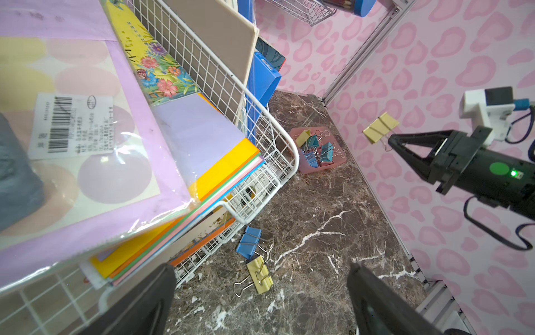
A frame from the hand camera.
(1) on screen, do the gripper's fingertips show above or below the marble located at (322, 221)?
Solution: Below.
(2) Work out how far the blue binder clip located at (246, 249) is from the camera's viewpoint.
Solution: 34.5 centimeters.
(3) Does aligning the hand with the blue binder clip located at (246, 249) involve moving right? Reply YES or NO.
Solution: NO.
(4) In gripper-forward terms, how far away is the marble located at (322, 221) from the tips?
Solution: 30.1 centimeters.
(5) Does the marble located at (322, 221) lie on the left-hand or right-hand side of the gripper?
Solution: Right.
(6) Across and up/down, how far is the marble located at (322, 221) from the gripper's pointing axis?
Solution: 15.4 centimeters right; 24.1 centimeters down.
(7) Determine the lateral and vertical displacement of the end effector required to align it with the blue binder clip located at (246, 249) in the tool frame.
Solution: 2.8 centimeters left; 19.4 centimeters down.
